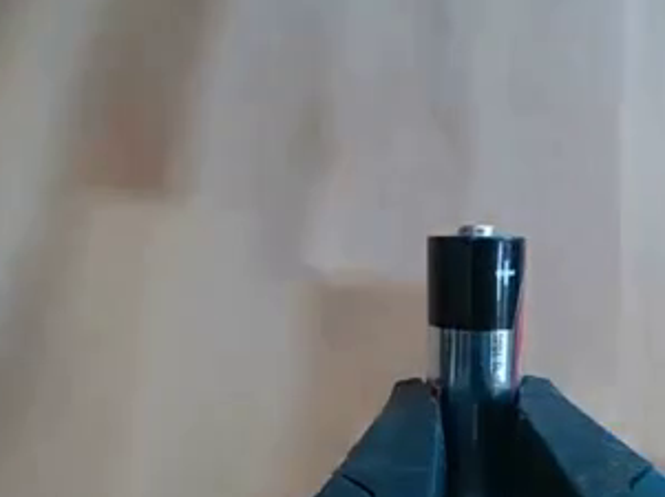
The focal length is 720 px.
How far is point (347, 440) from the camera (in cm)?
19.3
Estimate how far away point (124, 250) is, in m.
0.21
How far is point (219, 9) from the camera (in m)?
0.23
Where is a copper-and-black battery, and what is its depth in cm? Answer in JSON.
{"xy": [476, 255], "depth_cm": 9.8}
